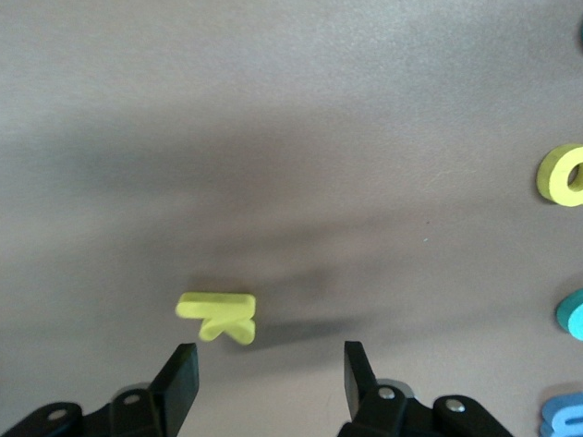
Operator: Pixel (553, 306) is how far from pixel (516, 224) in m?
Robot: 0.052m
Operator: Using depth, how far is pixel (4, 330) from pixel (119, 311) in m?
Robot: 0.054m
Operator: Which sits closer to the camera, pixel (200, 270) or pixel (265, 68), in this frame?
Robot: Pixel (265, 68)
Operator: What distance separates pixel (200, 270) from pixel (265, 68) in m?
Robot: 0.087m
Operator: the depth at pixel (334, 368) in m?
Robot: 0.178m
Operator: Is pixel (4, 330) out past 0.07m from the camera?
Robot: Yes
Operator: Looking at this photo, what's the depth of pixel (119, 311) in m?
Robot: 0.162m
